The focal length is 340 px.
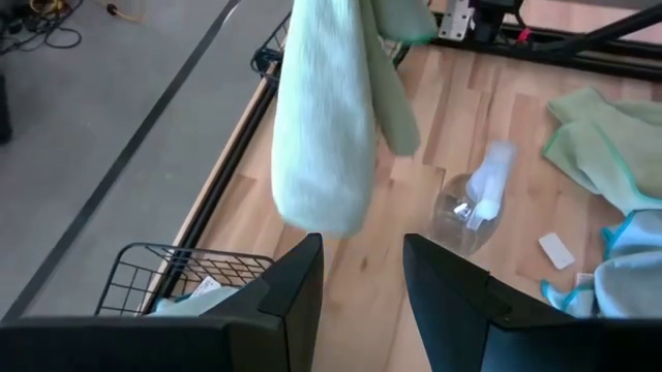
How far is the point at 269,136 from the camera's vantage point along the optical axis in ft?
2.105

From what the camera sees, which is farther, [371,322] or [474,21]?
[474,21]

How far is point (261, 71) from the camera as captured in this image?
0.712 meters

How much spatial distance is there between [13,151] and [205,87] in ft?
3.544

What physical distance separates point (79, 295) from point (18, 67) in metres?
1.623

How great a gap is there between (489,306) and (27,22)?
10.574 feet

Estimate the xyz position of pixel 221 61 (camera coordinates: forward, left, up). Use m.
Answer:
(1.917, 0.644, 0.736)

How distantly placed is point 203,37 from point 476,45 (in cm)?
184.5

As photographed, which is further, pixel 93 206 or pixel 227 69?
pixel 227 69

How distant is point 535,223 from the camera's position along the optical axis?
0.522m

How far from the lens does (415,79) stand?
26.28 inches

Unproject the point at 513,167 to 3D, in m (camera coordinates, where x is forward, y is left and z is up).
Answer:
(0.565, -0.305, 0.036)

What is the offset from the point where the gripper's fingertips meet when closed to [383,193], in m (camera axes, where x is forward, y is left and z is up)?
(0.460, -0.074, 0.012)

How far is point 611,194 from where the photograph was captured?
0.489 m

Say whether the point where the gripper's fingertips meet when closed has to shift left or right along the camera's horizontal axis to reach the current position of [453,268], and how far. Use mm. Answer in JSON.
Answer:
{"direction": "right", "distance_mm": 18}

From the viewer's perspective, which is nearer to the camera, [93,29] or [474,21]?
[474,21]

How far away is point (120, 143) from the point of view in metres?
1.746

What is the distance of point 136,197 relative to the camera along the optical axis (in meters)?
1.593

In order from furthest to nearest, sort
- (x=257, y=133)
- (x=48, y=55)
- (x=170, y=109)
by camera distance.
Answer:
(x=48, y=55) → (x=170, y=109) → (x=257, y=133)

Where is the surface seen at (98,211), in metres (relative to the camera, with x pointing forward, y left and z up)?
(1.587, 1.124, -0.105)

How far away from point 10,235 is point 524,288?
212.8cm

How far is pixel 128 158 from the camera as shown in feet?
5.569

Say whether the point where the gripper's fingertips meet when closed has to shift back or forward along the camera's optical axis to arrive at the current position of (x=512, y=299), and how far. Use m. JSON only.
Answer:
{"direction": "back", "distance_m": 0.046}

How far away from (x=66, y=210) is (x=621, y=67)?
2.108 m

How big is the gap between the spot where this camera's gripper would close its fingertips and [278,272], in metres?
0.040

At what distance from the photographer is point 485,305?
0.062 m

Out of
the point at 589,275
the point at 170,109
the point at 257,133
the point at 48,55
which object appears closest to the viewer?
the point at 589,275
